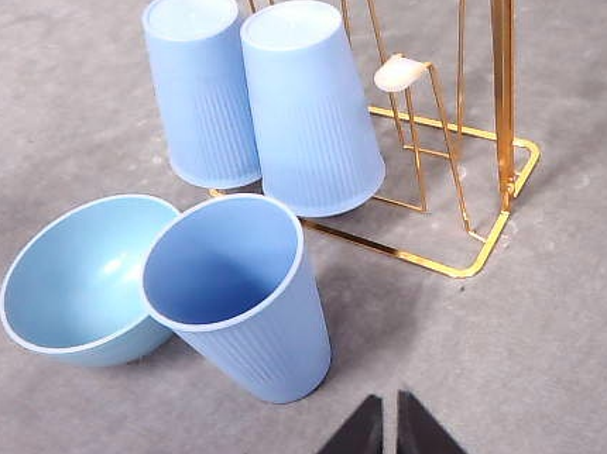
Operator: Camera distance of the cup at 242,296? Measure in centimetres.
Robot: Close to 37.3 centimetres.
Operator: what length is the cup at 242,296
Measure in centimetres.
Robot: Roughly 11.3 centimetres.
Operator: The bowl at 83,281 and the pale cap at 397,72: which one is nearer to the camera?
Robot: The pale cap is nearer the lens.
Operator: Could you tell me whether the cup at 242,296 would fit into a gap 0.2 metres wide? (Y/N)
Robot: Y
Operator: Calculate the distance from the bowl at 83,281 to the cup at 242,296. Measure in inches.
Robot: It's about 5.3 inches.
